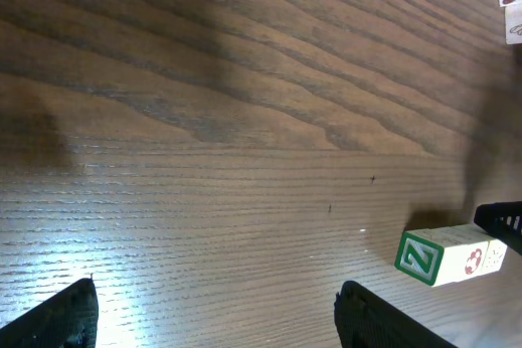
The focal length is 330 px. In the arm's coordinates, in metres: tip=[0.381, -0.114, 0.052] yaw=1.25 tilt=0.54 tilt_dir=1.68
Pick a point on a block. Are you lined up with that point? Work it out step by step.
Block: pixel (451, 254)
Going straight down, the gripper lands at: (150, 226)
Gap right in the image ≈ 0.194 m
Gap up in the image ≈ -0.043 m
Image right, in the arm's axes = (cos(yaw), sin(yaw)) = (cos(1.25), sin(1.25)) = (0.315, 0.949)
Image up, in the arm's axes = (-sin(yaw), cos(yaw)) = (-0.949, 0.315)
Move = gap right × image right + gap up × image up = 0.194 × (0.315, 0.949) + (-0.043) × (-0.949, 0.315) = (0.102, 0.171) m
New position = tip + move = (0.381, -0.114) + (0.102, 0.171) = (0.483, 0.057) m
Length of the move = √(0.102² + 0.171²) = 0.199 m
Lined up (within 0.02 m)? 0.199 ≥ 0.02, so no
